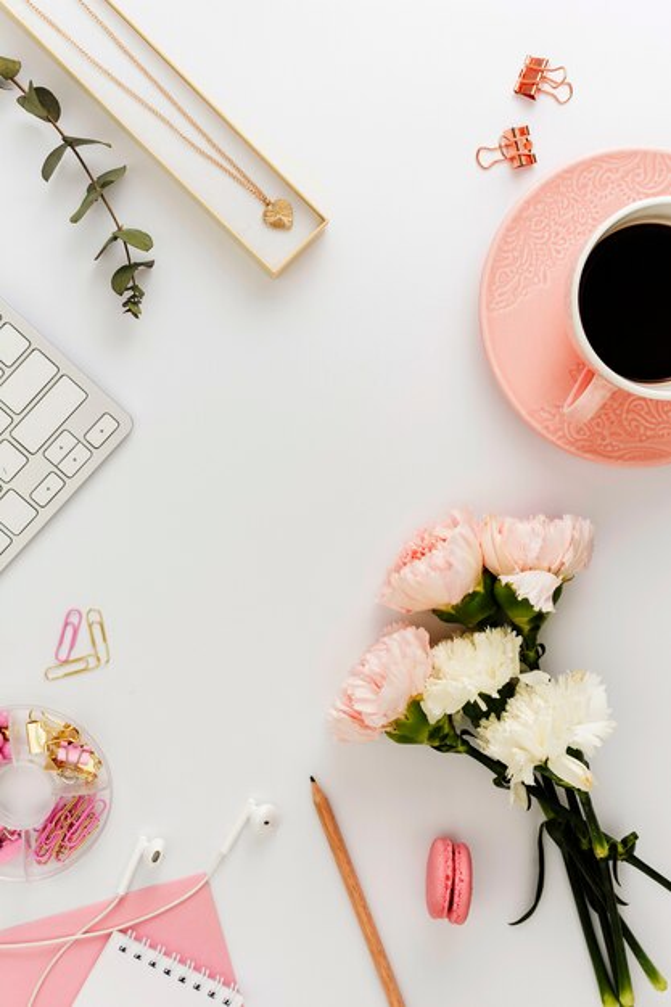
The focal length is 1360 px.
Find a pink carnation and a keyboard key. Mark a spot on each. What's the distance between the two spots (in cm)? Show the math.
Pink carnation: pixel (382, 684), depth ≈ 63.0 cm
Keyboard key: pixel (49, 414), depth ≈ 66.3 cm
Offset across the image ≈ 20.5 cm
Depth offset = 66.3 - 63.0 = 3.3 cm
Distance = √(offset across the image² + depth offset²) = √(20.5² + 3.3²) = 20.8 cm
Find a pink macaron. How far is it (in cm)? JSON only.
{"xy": [449, 880], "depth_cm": 66.6}
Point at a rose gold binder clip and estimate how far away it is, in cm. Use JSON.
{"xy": [509, 150], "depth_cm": 65.9}
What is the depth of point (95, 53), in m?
0.639
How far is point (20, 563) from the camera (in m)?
0.675
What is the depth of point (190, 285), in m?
0.667
